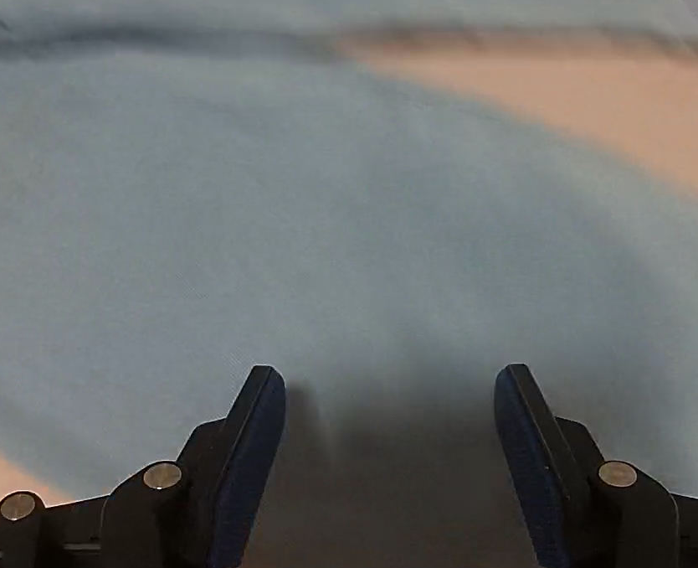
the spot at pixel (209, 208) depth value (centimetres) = 16.1
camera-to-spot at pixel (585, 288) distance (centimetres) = 13.8
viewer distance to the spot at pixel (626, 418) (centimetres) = 12.2
